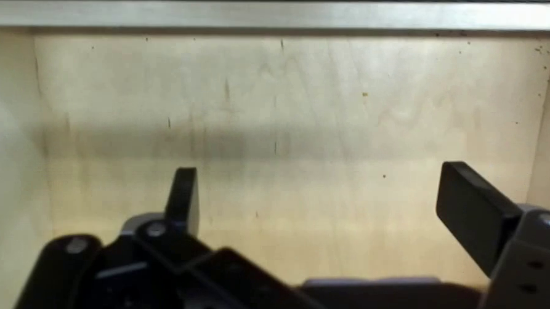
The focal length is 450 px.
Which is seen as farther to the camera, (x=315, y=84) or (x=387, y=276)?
(x=387, y=276)

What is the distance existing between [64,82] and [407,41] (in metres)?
0.23

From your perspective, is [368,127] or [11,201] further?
[368,127]

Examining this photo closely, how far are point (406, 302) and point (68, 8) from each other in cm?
17.6

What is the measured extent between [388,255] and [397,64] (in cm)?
14.2

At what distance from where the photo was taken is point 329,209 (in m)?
0.33

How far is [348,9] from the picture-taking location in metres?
0.20

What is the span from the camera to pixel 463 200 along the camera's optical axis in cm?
15.0

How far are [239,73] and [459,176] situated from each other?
177mm

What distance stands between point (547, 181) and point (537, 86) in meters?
0.06

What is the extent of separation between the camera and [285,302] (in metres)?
0.08

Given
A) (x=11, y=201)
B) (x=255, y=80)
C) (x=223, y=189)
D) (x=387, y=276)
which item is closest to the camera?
(x=11, y=201)

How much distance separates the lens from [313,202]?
33.0cm

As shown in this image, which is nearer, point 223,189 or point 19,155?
point 19,155

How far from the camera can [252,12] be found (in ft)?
0.64

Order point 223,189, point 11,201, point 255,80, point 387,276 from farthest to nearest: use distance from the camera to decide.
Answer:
point 387,276 > point 223,189 > point 255,80 > point 11,201

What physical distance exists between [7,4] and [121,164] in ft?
0.47

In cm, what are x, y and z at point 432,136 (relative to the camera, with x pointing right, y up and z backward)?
(10.8, 1.3, -32.1)

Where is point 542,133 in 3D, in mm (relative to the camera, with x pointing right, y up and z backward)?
(181, 15, -324)

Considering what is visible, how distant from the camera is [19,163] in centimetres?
26.3

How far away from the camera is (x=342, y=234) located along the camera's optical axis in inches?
13.37

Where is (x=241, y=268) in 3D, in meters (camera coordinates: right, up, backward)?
(-0.007, -0.023, -0.093)

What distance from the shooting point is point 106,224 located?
12.64 inches
